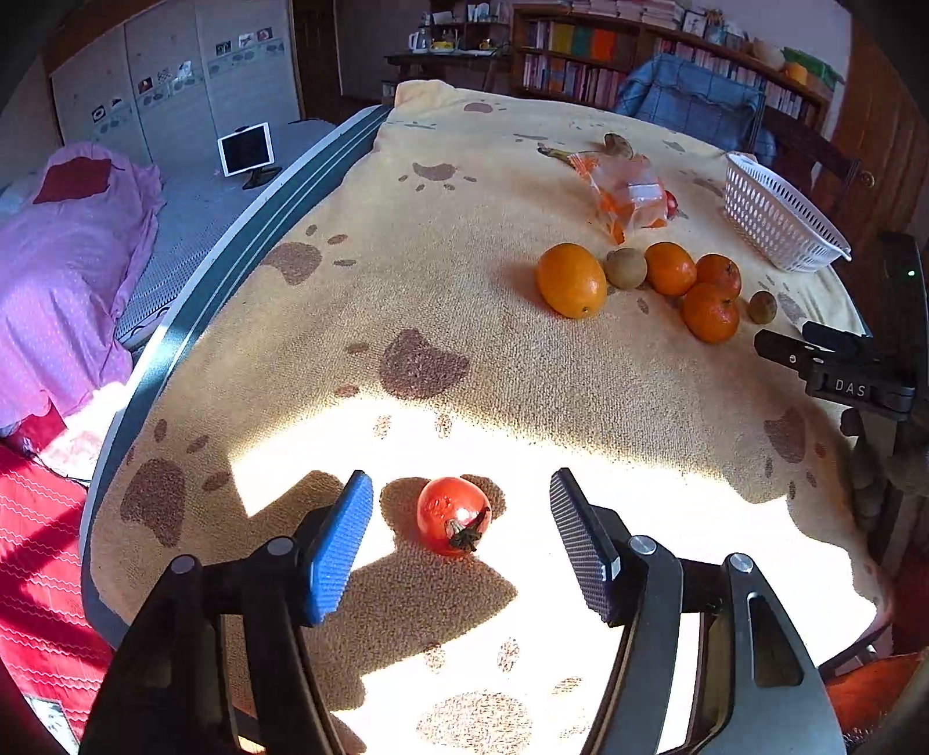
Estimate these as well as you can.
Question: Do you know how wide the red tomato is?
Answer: Just about 1.0 inches.

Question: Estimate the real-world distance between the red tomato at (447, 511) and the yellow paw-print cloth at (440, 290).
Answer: Looks like 5.2 inches.

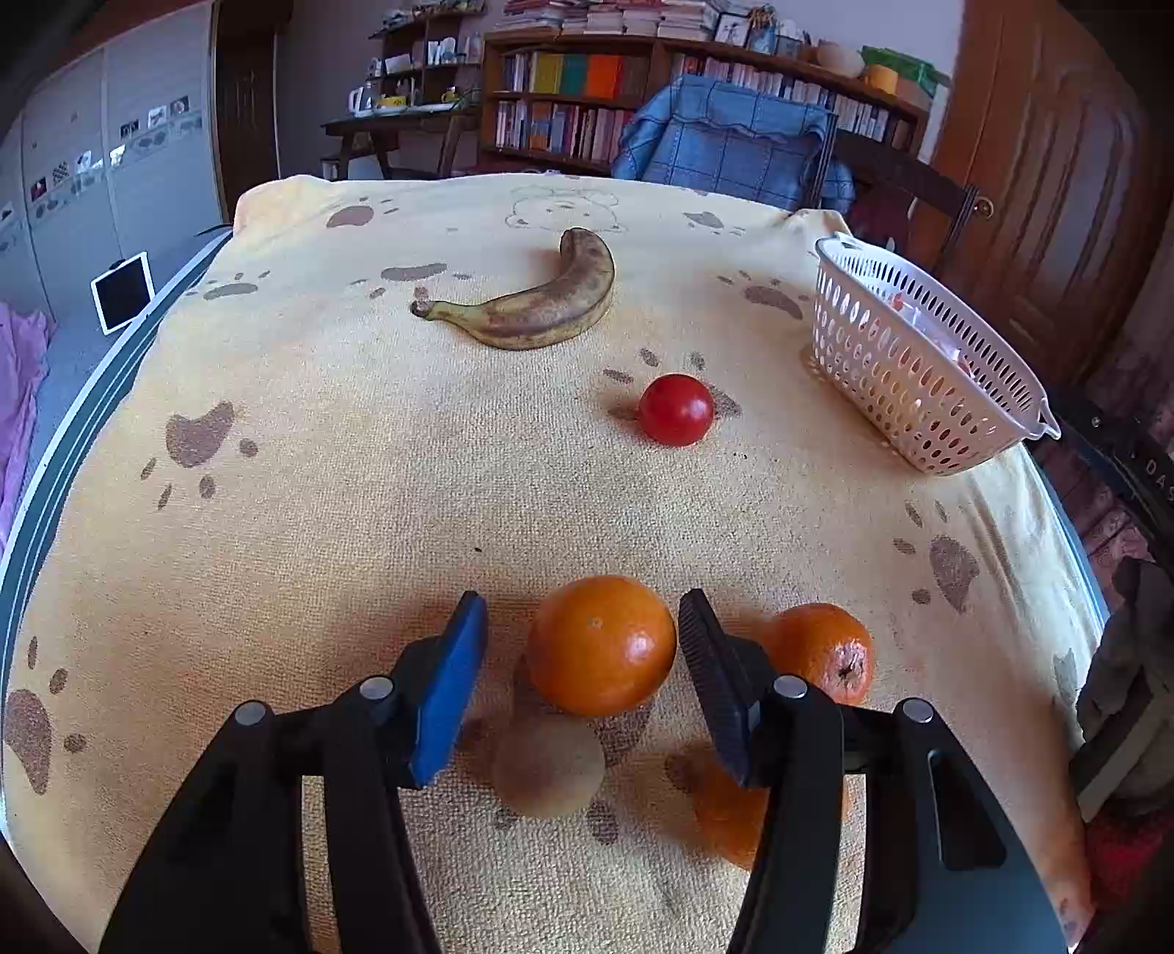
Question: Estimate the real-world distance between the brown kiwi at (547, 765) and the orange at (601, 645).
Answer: Looks like 1.3 inches.

